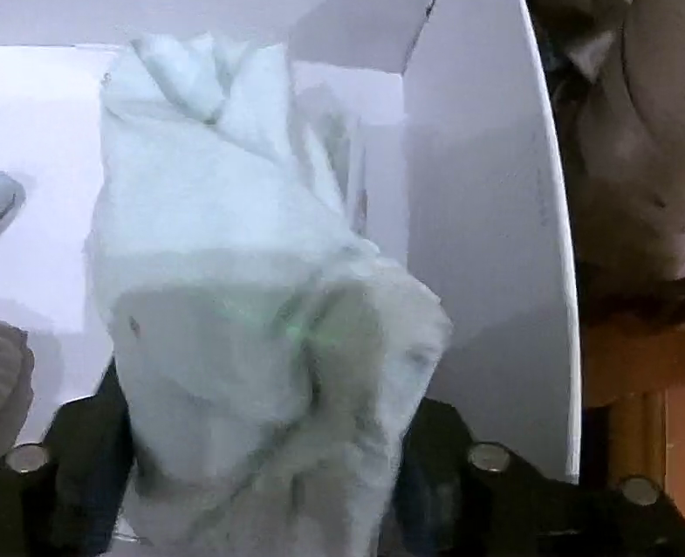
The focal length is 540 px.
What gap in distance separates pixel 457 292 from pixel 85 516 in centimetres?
12.4

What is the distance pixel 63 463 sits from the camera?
0.073 meters

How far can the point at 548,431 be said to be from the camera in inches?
4.11

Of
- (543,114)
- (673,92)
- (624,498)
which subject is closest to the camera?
(624,498)

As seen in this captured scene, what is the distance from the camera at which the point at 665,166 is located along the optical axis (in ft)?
0.726

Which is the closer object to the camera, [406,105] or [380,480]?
[380,480]

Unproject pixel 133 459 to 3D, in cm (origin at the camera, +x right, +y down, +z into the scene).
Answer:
(-3.8, 3.5, 9.1)

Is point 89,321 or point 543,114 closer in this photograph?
point 543,114

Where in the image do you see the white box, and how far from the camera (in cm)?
[520, 147], 12.9 cm

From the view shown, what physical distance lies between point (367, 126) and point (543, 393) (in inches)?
6.08

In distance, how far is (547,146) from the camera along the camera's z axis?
115 mm

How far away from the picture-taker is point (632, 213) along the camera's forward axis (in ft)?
0.886

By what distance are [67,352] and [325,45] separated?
0.169 meters

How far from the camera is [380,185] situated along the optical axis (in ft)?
0.733

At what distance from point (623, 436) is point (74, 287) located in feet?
0.788

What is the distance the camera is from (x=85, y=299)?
19.8cm

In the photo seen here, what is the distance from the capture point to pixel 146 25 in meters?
0.210

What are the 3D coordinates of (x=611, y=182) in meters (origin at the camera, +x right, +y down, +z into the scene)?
(0.150, -0.048, 0.267)
